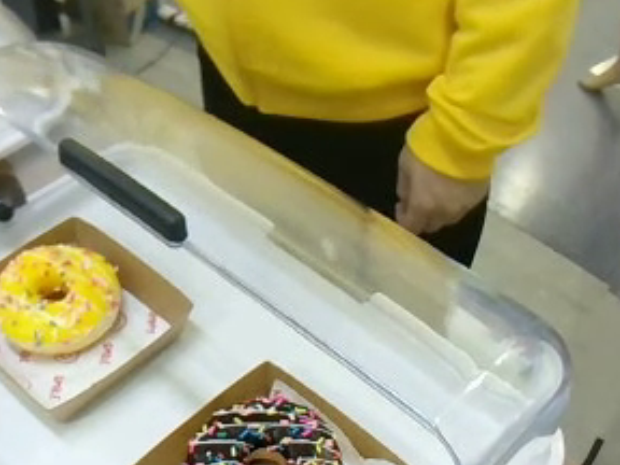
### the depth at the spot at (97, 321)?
525 mm

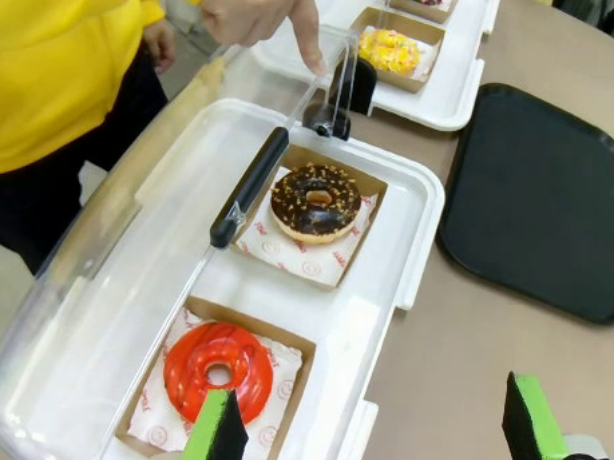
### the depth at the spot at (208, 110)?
563 mm

